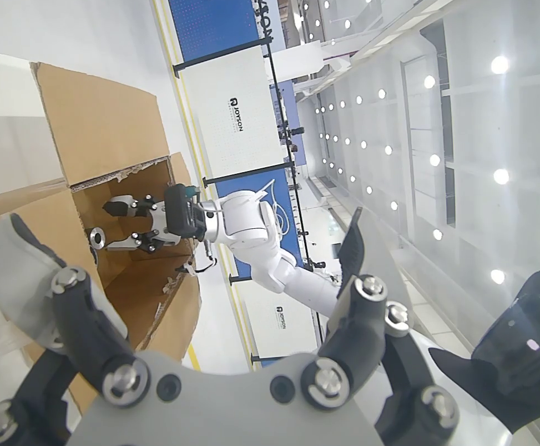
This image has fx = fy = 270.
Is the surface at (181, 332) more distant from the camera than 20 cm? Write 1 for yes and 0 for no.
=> 1
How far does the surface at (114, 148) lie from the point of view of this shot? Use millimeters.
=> Approx. 306 mm
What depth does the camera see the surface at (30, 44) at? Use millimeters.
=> Approx. 965 mm
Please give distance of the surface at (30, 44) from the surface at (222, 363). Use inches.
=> Approx. 129.3 in
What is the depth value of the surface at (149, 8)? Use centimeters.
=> Approx. 234.2 cm
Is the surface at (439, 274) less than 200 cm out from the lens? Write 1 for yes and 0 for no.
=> 0
